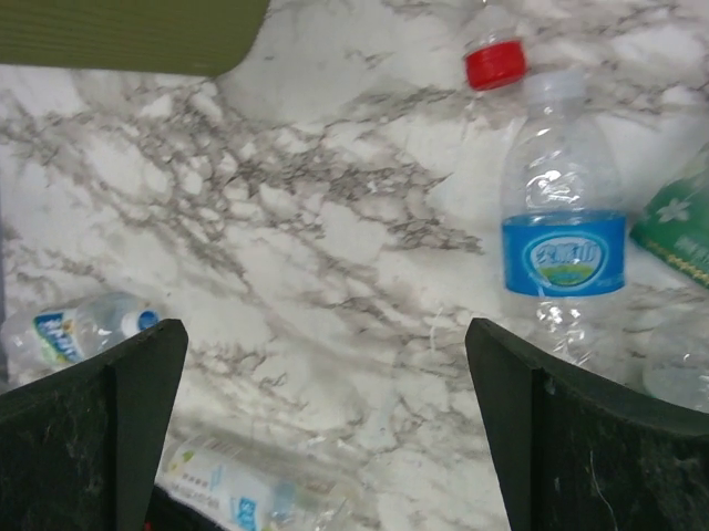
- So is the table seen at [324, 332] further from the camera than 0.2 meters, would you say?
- yes
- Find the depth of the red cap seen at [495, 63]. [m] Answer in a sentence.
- From the lens, the red cap seen at [495, 63] is about 0.26 meters away.
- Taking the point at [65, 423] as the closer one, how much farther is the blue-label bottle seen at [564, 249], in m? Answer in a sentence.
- Measured from the camera, the blue-label bottle seen at [564, 249] sits behind the point at [65, 423] by 0.17 meters.
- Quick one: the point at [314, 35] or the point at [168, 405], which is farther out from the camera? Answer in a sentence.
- Ranking the point at [168, 405] and the point at [314, 35] by depth, the farther comes out as the point at [314, 35].
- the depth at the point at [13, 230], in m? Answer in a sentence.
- In camera coordinates, the point at [13, 230] has a depth of 0.56 meters.
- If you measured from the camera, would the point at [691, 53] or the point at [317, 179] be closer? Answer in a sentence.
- Of the point at [317, 179] and the point at [691, 53], the one nearer the lens is the point at [691, 53].
